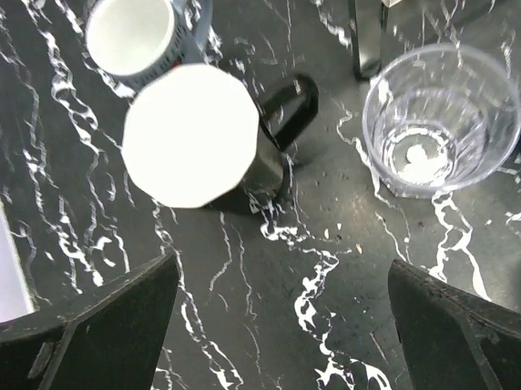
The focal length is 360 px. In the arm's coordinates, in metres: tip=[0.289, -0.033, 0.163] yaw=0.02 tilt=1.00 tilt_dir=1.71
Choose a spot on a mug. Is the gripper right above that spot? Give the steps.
Mug: at (138, 38)
Where the gripper would land: (318, 265)
Gap right in the image ≈ -0.115 m
Gap up in the image ≈ 0.158 m
Image right, in the arm's axes = (cos(yaw), sin(yaw)) = (cos(0.02), sin(0.02)) = (1.000, 0.020)
Image up, in the arm's axes = (-sin(yaw), cos(yaw)) = (-0.020, 1.000)
Move = gap right · image right + gap up · image up = -0.115 · (1.000, 0.020) + 0.158 · (-0.020, 1.000) = (-0.118, 0.156) m
New position = tip + move = (0.289, -0.033) + (-0.118, 0.156) = (0.171, 0.123) m
Distance to move = √((-0.118)² + 0.156²) = 0.196 m
Lined up (within 0.02 m)? 0.196 ≥ 0.02, so no
